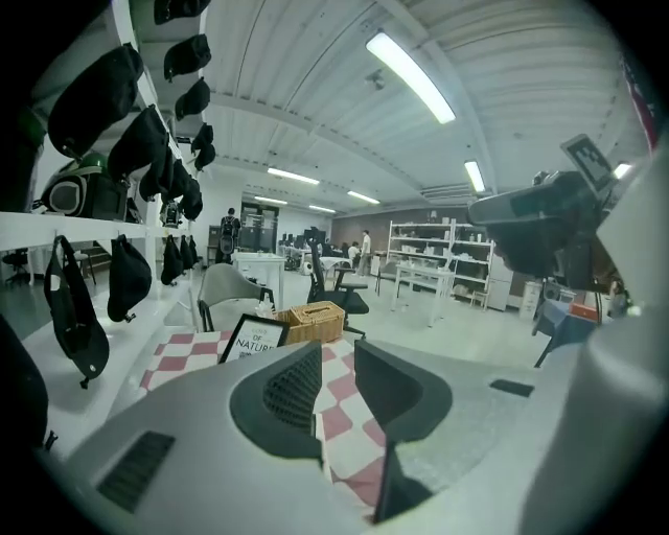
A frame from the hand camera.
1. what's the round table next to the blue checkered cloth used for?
The checkered cloth is red and white, not blue, and I don't see a round table next to it.
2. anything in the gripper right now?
No, it's empty.
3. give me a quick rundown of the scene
It's a big open workspace with a white ribbed ceiling and long strip lights, seen past a gripper in the foreground. Black caps or pouches hang from a white rack on the left, and a table in front has a wicker basket and a framed sign. Further back there are chairs, desks, white shelving and a few people.
4. depth check: point (285, 227) vs point (244, 342), which is farther
point (285, 227)
5. Which object has the greater depth, the framed sign at (249, 334) or point (238, 147)?
point (238, 147)
6. Taking point (231, 150) as the reference, how far behind it is point (316, 177) in depth, in m? Leave out the unit.
1.43
